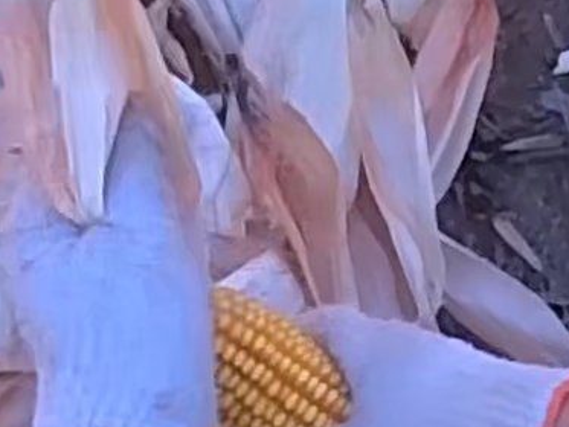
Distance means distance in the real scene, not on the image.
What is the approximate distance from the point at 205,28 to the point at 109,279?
0.364m

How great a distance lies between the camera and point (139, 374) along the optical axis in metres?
0.369

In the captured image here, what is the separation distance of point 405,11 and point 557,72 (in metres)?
0.107

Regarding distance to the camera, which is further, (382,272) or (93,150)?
(382,272)

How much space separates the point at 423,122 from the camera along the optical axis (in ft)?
2.122

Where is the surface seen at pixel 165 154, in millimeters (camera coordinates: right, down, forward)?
(-41, -21, 393)

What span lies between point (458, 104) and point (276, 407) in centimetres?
29.7

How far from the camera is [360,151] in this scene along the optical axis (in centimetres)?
65.4

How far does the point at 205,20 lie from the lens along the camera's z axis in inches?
27.87

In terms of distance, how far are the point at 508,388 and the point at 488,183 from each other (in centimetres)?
34.1

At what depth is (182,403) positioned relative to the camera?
0.379 m

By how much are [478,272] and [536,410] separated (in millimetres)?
303

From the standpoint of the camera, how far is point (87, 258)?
0.375 m

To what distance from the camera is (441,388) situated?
0.398 metres

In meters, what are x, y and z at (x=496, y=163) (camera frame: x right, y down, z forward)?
(0.138, -0.032, 0.716)

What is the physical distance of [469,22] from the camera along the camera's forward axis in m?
0.660

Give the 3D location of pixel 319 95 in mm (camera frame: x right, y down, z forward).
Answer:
(21, -71, 662)

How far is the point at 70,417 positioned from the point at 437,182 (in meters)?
0.350

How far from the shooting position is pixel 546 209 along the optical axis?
721mm
